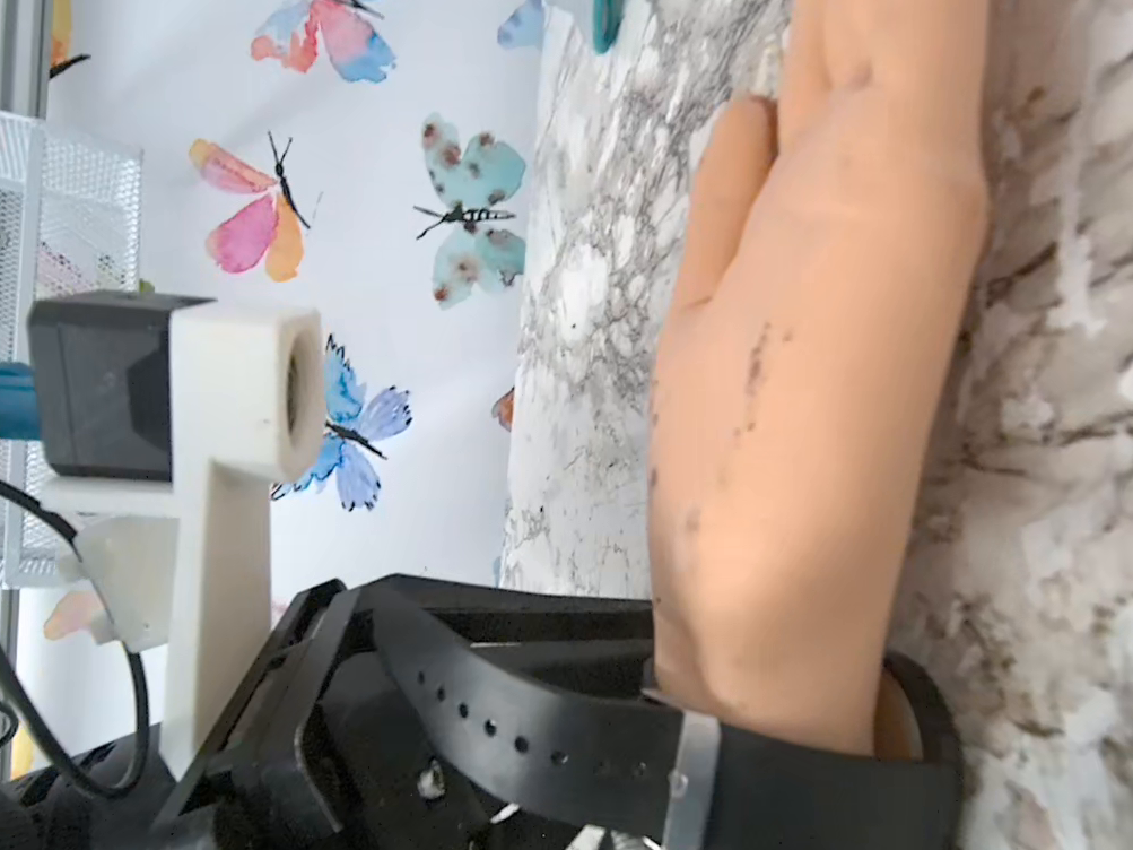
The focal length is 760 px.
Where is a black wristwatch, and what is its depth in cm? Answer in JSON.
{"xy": [731, 797], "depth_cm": 11.4}
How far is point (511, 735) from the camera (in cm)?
12.8
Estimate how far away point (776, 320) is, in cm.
11.4
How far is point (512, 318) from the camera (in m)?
0.70
